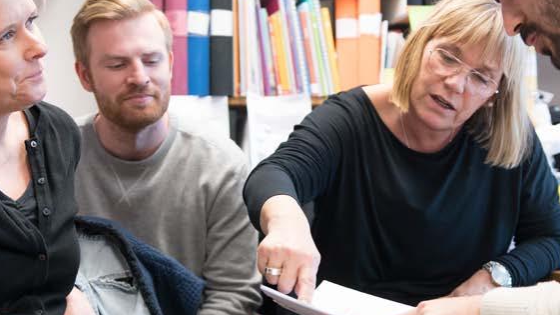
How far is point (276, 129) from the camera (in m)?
2.40
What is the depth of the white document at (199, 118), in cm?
236.3
